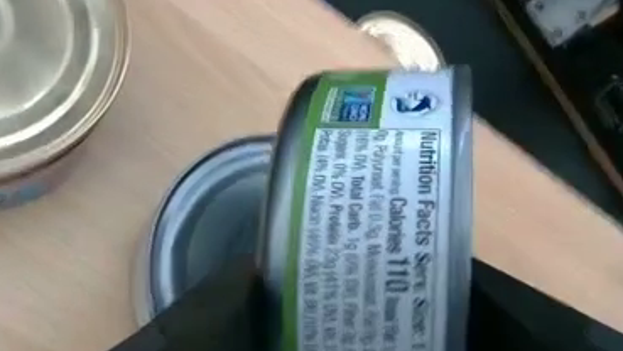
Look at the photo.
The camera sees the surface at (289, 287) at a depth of 8.6 cm.
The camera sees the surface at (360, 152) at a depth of 9.1 cm.
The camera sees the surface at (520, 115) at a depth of 51.7 cm.
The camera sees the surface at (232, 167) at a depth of 12.7 cm.
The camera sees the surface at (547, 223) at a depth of 26.5 cm.
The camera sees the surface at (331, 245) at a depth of 8.6 cm.
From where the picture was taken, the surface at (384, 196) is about 8.7 cm away.
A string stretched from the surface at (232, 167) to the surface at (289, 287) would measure 4.7 cm.
